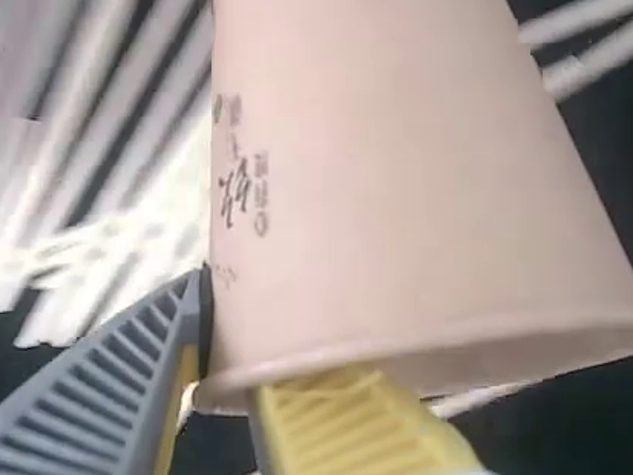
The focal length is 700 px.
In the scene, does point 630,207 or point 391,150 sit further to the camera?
point 630,207

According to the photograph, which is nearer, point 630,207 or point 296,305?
point 296,305

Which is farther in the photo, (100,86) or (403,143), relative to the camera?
(100,86)

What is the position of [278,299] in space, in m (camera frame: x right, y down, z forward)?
(-0.006, 0.009, 0.106)

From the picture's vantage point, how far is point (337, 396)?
101mm

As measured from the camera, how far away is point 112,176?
0.31 metres

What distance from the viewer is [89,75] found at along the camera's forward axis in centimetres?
30.9

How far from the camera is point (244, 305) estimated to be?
0.11 metres

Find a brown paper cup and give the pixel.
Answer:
[397, 143]

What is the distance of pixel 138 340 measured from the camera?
0.11 metres

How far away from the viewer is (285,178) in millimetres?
113

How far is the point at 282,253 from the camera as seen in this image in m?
0.11

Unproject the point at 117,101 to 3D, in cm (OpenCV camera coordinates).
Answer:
(-9.1, -6.2, 31.1)

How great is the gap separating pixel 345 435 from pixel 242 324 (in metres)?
0.03

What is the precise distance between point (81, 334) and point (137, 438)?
0.775 feet

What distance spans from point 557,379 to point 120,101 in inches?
8.60

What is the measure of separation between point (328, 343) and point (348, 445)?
0.044 ft

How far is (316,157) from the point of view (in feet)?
0.36
